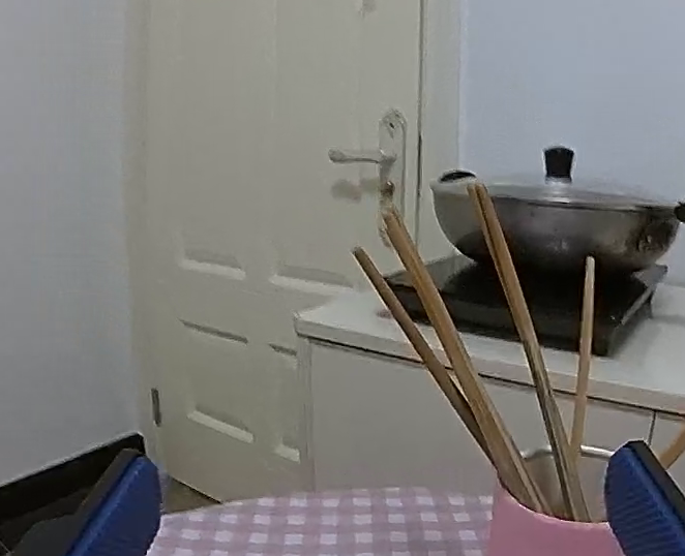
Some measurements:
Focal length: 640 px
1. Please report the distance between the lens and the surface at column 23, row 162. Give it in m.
1.432 meters
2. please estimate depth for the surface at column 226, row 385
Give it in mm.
1561 millimeters
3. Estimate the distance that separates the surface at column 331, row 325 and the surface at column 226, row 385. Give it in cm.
93.4 centimeters
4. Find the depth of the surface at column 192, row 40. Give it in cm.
144.4 centimeters
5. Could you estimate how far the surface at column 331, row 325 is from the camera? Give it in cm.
69.6 centimeters
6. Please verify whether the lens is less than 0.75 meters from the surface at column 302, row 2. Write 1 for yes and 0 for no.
0
